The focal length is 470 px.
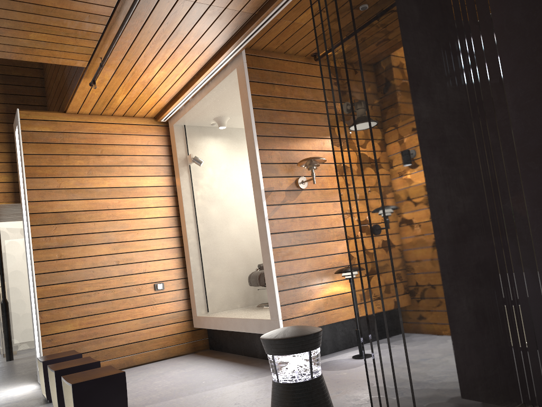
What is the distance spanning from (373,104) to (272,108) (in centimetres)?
290

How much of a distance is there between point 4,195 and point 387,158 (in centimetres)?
582

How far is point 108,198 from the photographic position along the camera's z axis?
5.65 m

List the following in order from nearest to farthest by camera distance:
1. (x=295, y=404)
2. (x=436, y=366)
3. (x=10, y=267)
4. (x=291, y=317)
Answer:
(x=436, y=366)
(x=295, y=404)
(x=291, y=317)
(x=10, y=267)

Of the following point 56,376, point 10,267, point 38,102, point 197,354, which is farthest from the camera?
point 10,267

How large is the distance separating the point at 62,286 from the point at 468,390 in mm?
4595

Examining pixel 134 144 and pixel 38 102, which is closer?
pixel 134 144

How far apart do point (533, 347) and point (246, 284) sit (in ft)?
14.5

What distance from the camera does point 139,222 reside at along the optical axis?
5.80 meters

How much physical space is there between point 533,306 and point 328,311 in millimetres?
2557

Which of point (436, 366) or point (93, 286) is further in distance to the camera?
point (93, 286)

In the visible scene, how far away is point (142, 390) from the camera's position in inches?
169

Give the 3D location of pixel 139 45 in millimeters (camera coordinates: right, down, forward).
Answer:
(-1168, -1618, 4181)

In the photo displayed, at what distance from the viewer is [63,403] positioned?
3647mm

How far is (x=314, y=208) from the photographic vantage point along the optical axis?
15.4 ft

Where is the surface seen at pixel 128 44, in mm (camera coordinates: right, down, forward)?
(-1258, -1610, 4136)

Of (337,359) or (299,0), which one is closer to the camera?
(299,0)

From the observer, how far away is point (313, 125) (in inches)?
191

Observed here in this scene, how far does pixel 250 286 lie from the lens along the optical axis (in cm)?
629

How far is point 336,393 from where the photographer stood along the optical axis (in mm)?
3353

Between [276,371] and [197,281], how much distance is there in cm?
407

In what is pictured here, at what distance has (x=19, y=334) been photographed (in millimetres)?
8549

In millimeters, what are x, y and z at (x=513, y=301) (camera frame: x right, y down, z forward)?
(1074, 331, 2079)
